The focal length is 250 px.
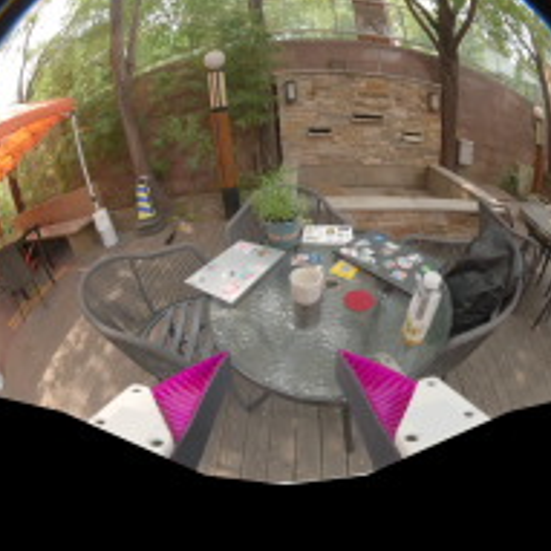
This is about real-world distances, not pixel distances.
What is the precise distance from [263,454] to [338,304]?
831 millimetres

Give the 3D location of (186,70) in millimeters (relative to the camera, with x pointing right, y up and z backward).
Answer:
(-1052, 2252, -1966)

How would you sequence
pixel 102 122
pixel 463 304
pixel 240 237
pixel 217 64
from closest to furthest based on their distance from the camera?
pixel 463 304 → pixel 240 237 → pixel 217 64 → pixel 102 122

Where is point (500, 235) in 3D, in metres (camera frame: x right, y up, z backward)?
(0.796, 0.123, -0.608)

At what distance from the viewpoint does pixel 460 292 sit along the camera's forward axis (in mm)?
726

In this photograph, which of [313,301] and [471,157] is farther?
[471,157]

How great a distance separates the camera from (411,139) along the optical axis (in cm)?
273.4

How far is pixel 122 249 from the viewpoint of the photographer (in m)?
2.595

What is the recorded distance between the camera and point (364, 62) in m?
2.168

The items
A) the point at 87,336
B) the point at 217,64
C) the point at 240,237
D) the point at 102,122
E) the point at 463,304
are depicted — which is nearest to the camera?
the point at 463,304

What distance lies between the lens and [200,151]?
2.489 meters

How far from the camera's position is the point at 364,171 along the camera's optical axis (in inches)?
122.38

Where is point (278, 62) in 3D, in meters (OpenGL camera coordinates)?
(-0.002, 2.486, -2.156)

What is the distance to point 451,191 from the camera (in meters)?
2.514

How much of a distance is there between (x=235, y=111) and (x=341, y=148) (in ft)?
4.845

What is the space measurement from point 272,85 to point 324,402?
10.753 feet

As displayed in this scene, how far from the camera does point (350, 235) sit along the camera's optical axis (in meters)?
1.037

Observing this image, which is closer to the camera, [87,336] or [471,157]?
[87,336]

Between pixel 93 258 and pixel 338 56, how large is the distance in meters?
4.002

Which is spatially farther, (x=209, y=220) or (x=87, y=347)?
(x=209, y=220)

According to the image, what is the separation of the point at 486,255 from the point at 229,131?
2589 millimetres

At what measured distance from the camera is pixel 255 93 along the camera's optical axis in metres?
2.232

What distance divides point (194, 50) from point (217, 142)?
1235 millimetres
